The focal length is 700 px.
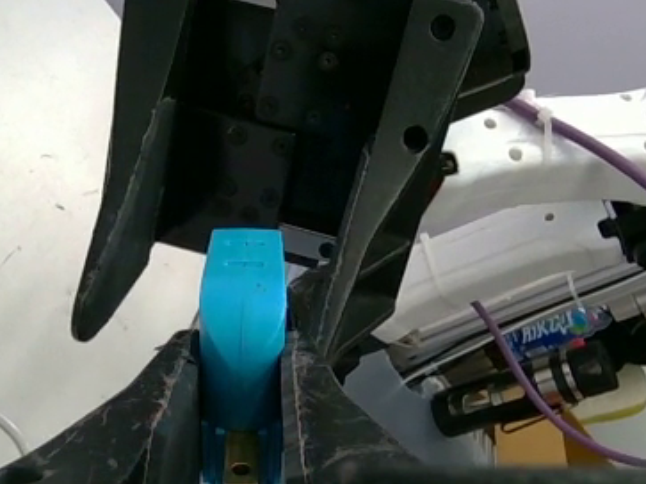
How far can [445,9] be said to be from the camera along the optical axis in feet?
0.667

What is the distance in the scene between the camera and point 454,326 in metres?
0.906

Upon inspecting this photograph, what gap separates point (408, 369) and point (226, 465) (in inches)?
33.02

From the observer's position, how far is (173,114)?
0.209m

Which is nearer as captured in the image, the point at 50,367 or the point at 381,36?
the point at 381,36

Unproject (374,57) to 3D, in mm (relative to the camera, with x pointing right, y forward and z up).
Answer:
(16, 219, 57)

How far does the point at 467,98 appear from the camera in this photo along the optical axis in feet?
1.030

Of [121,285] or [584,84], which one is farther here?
[584,84]

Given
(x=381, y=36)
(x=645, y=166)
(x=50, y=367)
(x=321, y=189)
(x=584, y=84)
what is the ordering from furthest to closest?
1. (x=584, y=84)
2. (x=50, y=367)
3. (x=645, y=166)
4. (x=321, y=189)
5. (x=381, y=36)

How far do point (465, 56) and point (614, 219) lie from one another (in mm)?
329

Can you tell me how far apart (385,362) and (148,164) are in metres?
0.763

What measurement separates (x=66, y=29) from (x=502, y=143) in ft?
1.479

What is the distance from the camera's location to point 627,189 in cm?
42.3

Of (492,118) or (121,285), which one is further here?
(492,118)

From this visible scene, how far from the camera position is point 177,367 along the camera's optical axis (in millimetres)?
116

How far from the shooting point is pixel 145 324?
1.843 feet

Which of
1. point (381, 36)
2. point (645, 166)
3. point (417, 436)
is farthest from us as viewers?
point (417, 436)

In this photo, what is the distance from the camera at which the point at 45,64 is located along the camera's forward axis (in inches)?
23.48

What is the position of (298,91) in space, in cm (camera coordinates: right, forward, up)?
(-0.8, 22.4, 4.8)

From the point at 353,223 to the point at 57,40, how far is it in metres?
0.534

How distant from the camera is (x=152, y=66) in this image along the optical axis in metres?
0.200

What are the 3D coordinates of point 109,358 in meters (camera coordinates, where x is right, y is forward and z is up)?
(-0.160, 0.511, -0.087)

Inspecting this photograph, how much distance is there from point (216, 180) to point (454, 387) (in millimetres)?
815
